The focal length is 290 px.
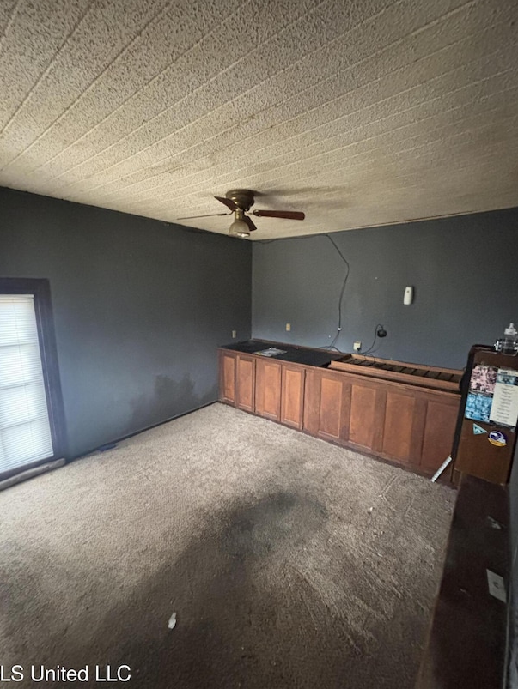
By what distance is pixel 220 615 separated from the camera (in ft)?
5.29

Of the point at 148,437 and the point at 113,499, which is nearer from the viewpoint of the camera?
the point at 113,499

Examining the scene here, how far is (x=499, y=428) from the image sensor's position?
2233mm

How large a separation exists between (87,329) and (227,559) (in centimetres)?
247

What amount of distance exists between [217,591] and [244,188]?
109 inches

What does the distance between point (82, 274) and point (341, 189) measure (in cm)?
255

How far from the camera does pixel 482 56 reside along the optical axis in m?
0.96

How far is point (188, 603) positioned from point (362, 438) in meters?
2.26

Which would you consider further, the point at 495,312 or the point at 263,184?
the point at 495,312

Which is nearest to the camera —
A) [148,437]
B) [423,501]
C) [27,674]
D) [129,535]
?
[27,674]

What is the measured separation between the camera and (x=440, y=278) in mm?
3217

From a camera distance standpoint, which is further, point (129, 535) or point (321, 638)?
point (129, 535)

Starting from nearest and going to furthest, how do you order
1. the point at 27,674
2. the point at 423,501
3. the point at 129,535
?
the point at 27,674 < the point at 129,535 < the point at 423,501

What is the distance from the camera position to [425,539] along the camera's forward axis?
215 centimetres

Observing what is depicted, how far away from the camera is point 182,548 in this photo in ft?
6.63

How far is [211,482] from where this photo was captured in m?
2.73

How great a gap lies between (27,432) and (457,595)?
11.3 ft

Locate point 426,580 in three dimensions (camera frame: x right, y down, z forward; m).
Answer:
(1.04, 1.47, 1.84)

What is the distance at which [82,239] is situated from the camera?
2834 mm

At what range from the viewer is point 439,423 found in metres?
2.76

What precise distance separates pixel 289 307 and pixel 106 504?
3347 mm

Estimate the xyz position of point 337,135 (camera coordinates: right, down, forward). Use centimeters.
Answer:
(40, -108, 147)

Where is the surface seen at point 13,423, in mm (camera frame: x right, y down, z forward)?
(-2299, 734, 2684)
